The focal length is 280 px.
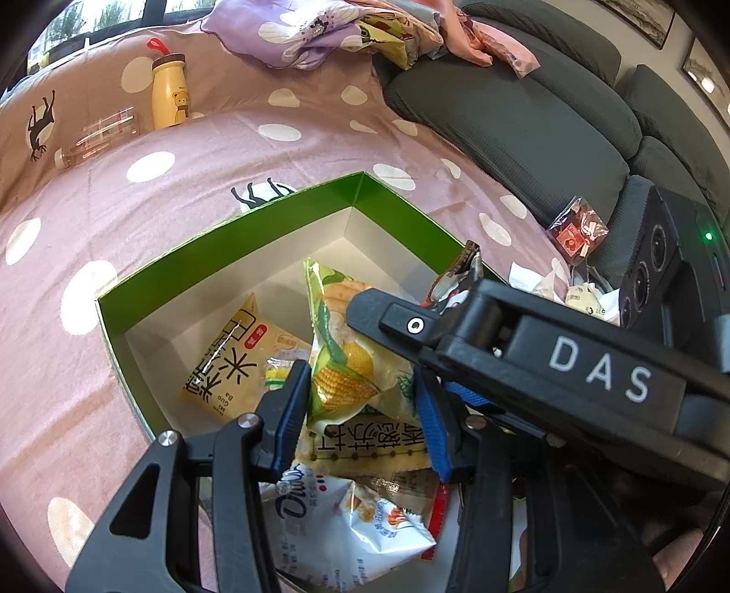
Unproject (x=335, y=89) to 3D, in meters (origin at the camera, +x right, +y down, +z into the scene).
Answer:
(-0.073, -0.502, 0.531)

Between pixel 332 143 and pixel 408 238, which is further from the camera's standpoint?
pixel 332 143

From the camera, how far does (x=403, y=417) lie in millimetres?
114

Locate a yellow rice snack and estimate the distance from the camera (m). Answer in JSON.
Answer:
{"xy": [228, 365], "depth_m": 0.133}

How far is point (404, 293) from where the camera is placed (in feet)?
0.789

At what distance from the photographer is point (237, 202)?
24.8 centimetres

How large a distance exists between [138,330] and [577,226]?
0.675 meters

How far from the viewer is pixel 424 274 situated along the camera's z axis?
0.219 metres

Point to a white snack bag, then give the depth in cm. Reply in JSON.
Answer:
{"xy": [337, 525], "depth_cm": 7.5}

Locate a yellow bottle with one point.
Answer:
[168,91]

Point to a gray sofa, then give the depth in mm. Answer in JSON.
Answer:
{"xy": [524, 113], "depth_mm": 487}

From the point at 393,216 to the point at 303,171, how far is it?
170mm

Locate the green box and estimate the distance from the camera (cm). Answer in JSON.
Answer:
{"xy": [284, 213], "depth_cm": 17.1}

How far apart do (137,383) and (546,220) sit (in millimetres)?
717

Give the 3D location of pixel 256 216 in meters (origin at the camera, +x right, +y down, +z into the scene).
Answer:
(-0.065, -0.049, 0.152)

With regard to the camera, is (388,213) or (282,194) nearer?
(388,213)

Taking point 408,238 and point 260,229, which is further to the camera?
point 408,238

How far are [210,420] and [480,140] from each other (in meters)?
0.706

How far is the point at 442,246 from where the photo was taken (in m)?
0.195

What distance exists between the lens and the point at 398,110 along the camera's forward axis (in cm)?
61.5

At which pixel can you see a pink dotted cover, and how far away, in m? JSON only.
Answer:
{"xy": [319, 151], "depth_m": 0.358}

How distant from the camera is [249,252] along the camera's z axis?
0.553 feet

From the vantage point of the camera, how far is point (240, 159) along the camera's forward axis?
28.9 centimetres
